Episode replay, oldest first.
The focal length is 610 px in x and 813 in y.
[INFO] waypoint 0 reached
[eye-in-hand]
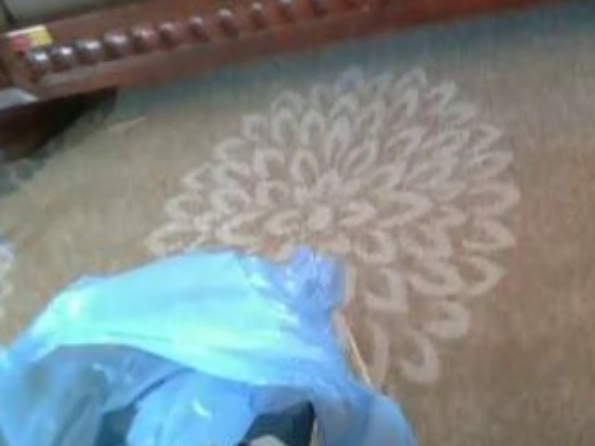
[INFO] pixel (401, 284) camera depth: 0.610 metres
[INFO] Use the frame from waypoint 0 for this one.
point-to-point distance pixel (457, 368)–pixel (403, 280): 0.102 metres
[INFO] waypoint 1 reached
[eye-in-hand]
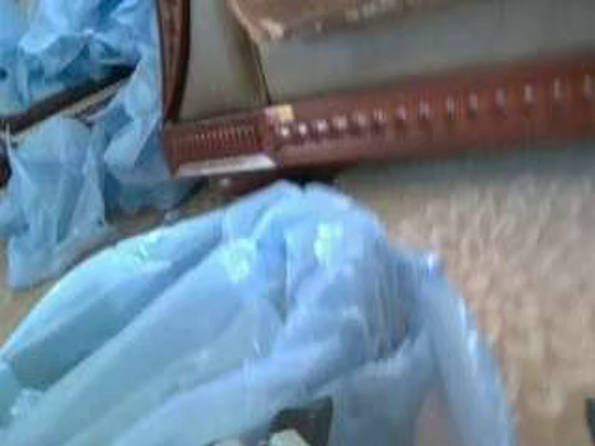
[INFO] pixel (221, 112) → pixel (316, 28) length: 0.299 metres
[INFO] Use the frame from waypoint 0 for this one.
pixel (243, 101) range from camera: 0.902 metres
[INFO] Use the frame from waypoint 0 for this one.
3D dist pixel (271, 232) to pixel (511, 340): 0.306 metres
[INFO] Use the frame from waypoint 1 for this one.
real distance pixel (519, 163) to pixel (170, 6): 0.613 metres
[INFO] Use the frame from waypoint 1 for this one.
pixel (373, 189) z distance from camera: 1.089 metres
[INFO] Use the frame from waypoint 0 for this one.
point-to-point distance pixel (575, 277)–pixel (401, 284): 0.171 metres
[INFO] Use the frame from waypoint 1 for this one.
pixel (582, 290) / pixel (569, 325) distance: 0.055 metres
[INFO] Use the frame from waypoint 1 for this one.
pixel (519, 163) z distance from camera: 0.949 metres
